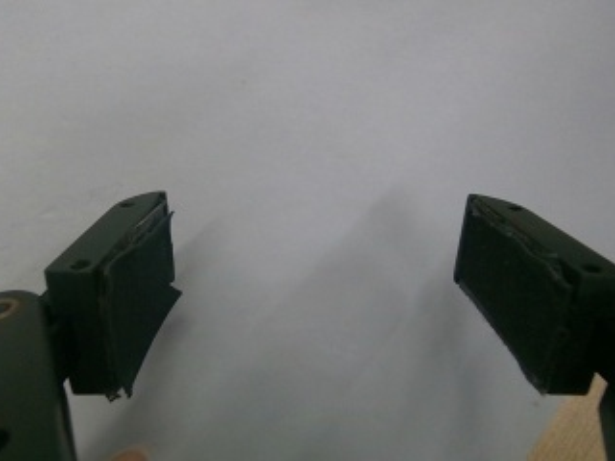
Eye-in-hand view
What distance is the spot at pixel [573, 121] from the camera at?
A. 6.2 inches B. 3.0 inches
A

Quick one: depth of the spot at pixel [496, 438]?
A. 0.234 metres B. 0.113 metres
B

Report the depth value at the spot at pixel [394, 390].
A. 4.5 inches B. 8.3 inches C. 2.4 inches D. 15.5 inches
A

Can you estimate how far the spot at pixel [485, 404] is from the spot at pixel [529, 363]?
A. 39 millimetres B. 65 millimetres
A

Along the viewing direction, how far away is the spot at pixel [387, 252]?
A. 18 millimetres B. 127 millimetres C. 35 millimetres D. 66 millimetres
B

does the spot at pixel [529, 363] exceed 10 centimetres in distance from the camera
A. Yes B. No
B

